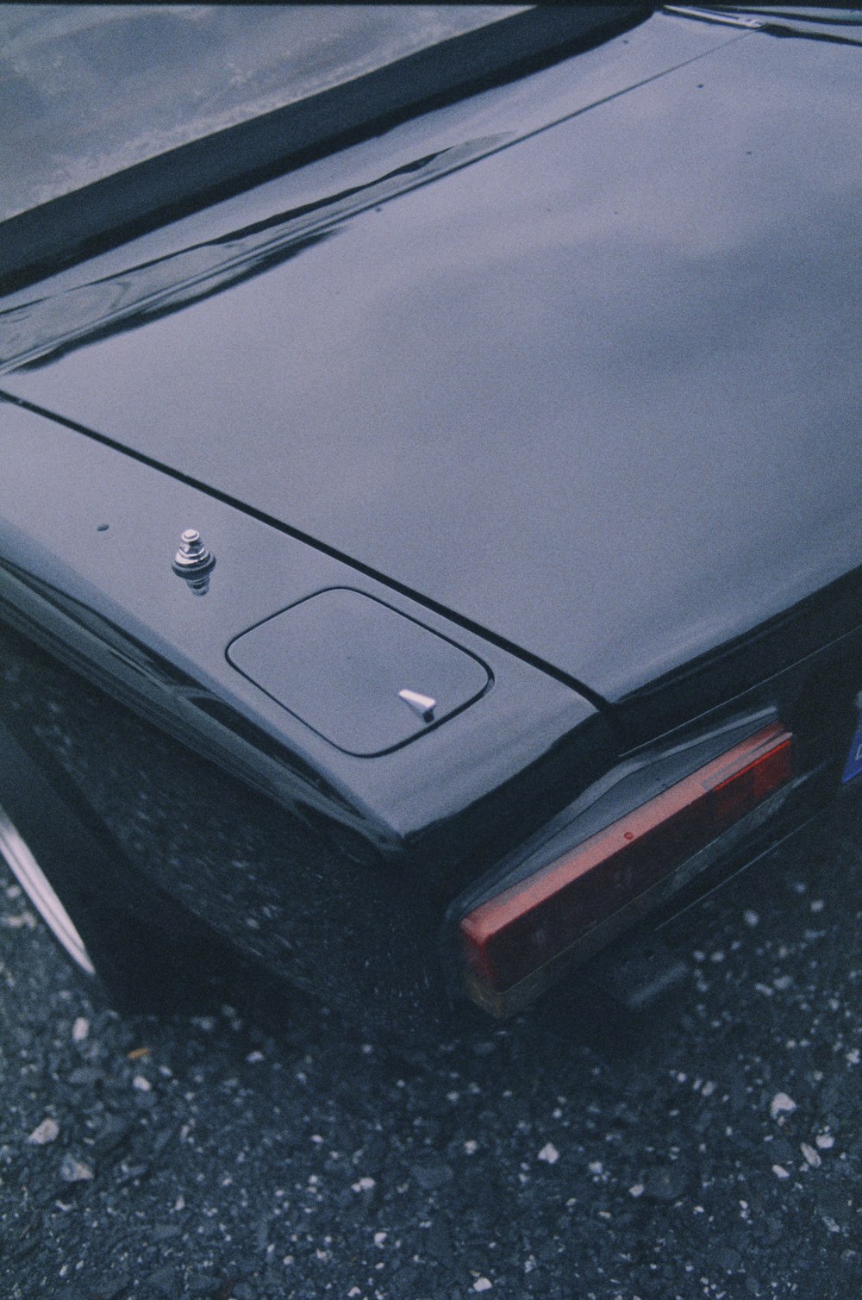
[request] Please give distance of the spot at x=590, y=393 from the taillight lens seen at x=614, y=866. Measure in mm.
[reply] 484 millimetres
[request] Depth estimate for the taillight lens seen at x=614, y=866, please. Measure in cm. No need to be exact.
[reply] 148 centimetres
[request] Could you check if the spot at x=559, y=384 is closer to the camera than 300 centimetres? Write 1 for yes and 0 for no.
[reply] 1
